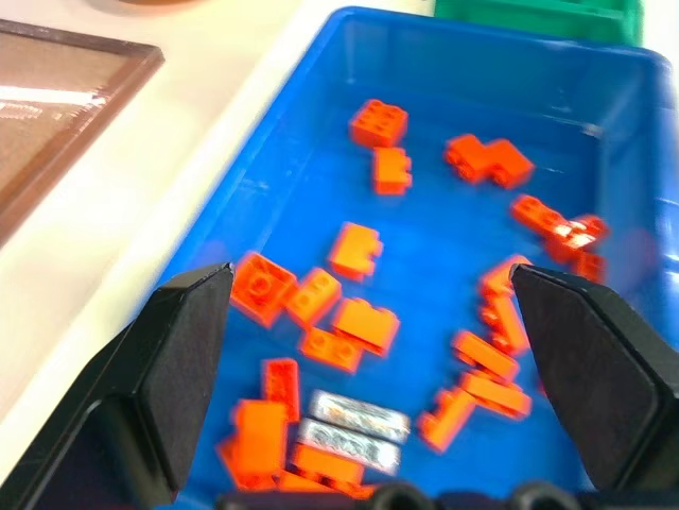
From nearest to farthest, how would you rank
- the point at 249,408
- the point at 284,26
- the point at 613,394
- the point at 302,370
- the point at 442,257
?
the point at 613,394 < the point at 249,408 < the point at 302,370 < the point at 442,257 < the point at 284,26

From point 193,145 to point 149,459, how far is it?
0.261 m

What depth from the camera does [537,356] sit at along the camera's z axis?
0.090m

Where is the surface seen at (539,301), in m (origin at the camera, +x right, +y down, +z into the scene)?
(0.043, 0.009, 0.089)

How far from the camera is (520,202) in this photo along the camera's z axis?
0.267 meters

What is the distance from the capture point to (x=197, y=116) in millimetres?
309

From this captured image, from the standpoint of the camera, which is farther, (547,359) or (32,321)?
(32,321)

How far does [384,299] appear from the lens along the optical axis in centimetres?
24.2

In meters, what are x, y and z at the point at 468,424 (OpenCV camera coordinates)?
(0.064, 0.082, 0.205)

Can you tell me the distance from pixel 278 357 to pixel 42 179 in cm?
20.8

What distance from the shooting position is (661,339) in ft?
0.214

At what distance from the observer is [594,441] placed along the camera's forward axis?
0.070 m

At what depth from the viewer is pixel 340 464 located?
18.8cm

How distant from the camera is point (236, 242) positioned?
0.238 m

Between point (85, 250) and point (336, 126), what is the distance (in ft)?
0.627

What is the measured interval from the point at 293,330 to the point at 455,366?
0.292 feet

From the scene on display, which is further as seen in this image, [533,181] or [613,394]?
[533,181]

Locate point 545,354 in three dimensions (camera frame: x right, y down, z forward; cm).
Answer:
(4.3, 2.0, 8.6)

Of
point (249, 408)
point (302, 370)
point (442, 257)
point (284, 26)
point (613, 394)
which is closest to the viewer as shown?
point (613, 394)

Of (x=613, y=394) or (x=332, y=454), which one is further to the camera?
(x=332, y=454)

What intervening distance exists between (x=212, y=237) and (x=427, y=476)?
0.155m

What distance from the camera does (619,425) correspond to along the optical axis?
0.212ft

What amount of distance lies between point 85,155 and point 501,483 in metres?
0.333
